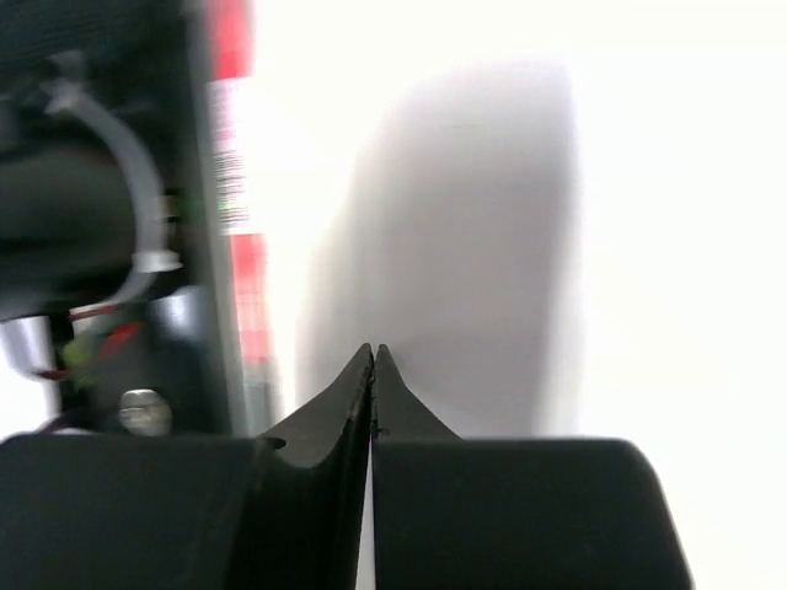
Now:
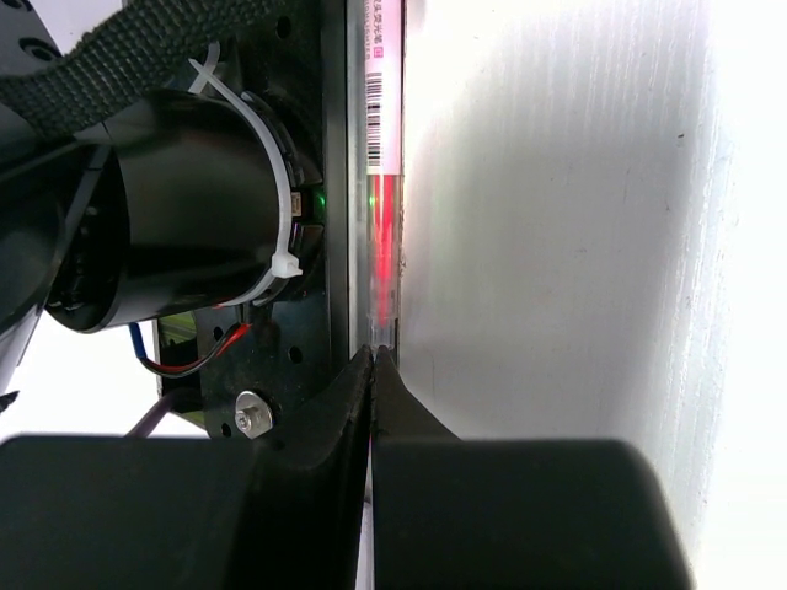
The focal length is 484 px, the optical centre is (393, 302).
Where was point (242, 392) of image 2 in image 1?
[137, 390]
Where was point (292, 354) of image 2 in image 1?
[175, 350]
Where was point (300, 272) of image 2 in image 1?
[171, 267]
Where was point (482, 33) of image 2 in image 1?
[306, 51]
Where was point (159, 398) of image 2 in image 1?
[52, 417]
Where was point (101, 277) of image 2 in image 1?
moved
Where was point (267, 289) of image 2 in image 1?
[142, 286]
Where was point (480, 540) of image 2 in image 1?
on the gripper
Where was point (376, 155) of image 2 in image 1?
[231, 158]
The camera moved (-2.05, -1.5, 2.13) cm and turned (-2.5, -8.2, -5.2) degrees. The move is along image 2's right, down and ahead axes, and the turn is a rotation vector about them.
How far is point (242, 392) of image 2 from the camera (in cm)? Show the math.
Same point in image 1: (137, 390)
Lens distortion: small
With the camera's turn undone = (137, 390) rotated by (2.5, 8.2, 5.2) degrees = (216, 345)
Parallax in y = 345 - 392 = -47 px
Pixels from centre = 345 - 302 = 43 px
Depth = (focal length * move down - pixels from centre * move ahead) / parallax = (484 * (-1.5) - 43 * 2.13) / (-47) = (-726 - 91.59) / (-47) = -817.59 / (-47) = 17.4 cm
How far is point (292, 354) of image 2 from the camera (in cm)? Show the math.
Same point in image 1: (175, 350)
Lens distortion: small
With the camera's turn undone = (175, 350) rotated by (2.5, 8.2, 5.2) degrees = (252, 311)
Parallax in y = 311 - 354 = -43 px
Pixels from centre = 311 - 302 = 9 px
Depth = (focal length * move down - pixels from centre * move ahead) / parallax = (484 * (-1.5) - 9 * 2.13) / (-43) = (-726 - 19.17) / (-43) = -745.17 / (-43) = 17.3 cm
